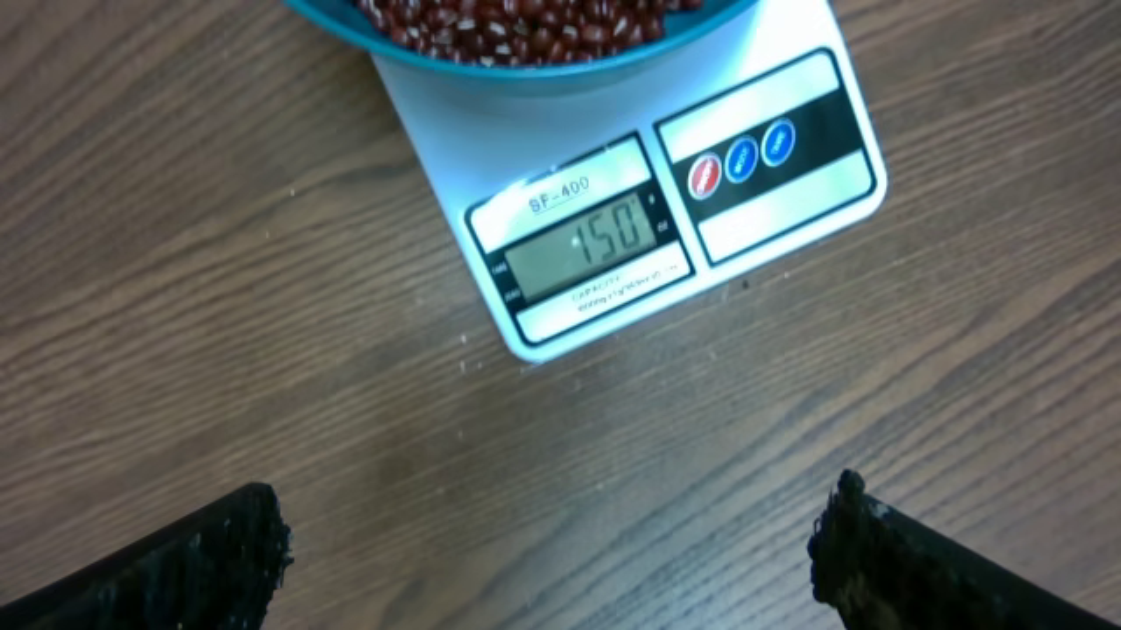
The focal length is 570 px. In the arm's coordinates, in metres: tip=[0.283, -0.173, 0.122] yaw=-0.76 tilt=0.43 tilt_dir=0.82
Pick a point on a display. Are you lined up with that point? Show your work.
Display: pixel (605, 237)
Going straight down, the gripper lands at: (560, 393)
Error right in the image: about 0.016 m
Error up in the image: about 0.059 m
Image right, in the arm's axes = (cos(yaw), sin(yaw)) = (cos(-0.76), sin(-0.76)) = (0.725, -0.689)
Image up, in the arm's axes = (-sin(yaw), cos(yaw)) = (0.689, 0.725)
Move = error right * image right + error up * image up = 0.016 * (0.725, -0.689) + 0.059 * (0.689, 0.725) = (0.052, 0.032) m
Goal = tip + move = (0.283, -0.173) + (0.052, 0.032) = (0.335, -0.141) m
Length of the move = sqrt(0.052^2 + 0.032^2) = 0.061 m
Lined up (within 0.02 m)? 0.061 >= 0.02, so no
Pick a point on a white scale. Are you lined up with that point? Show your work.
White scale: pixel (627, 189)
Going straight down, the gripper lands at: (560, 393)
Error right in the image: about 0.024 m
Error up in the image: about 0.076 m
Image right, in the arm's axes = (cos(yaw), sin(yaw)) = (cos(-0.76), sin(-0.76)) = (0.725, -0.689)
Image up, in the arm's axes = (-sin(yaw), cos(yaw)) = (0.689, 0.725)
Move = error right * image right + error up * image up = 0.024 * (0.725, -0.689) + 0.076 * (0.689, 0.725) = (0.070, 0.039) m
Goal = tip + move = (0.283, -0.173) + (0.070, 0.039) = (0.353, -0.134) m
Length of the move = sqrt(0.070^2 + 0.039^2) = 0.080 m
Lined up (within 0.02 m)? 0.080 >= 0.02, so no
